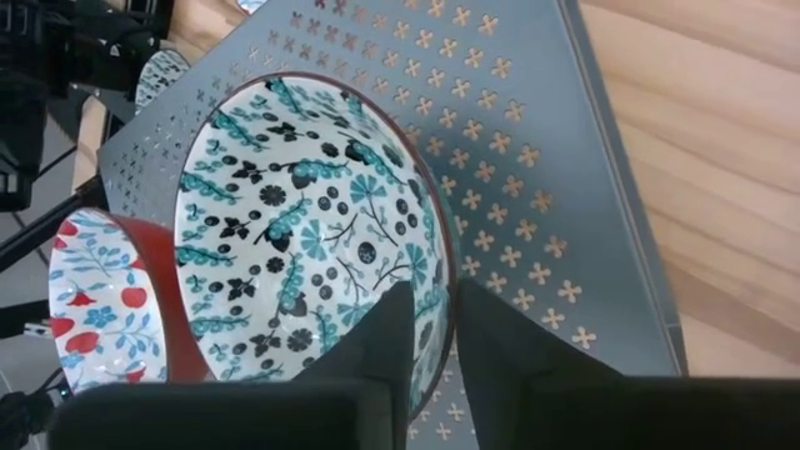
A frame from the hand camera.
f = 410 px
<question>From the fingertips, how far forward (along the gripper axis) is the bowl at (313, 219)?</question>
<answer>around 6.9 centimetres</answer>
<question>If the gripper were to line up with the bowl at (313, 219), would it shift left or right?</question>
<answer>left</answer>
